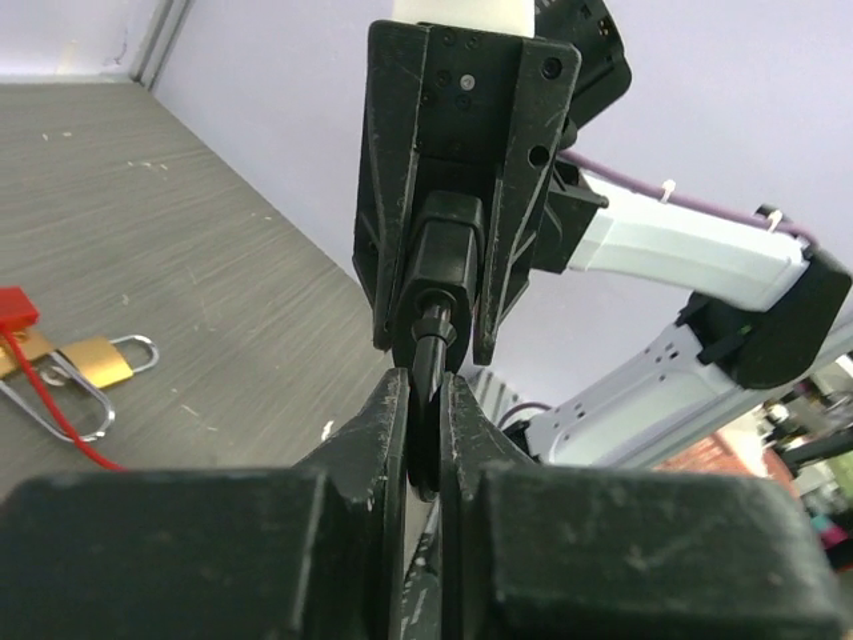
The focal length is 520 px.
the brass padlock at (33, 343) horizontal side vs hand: left
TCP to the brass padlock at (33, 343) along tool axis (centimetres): 17.1
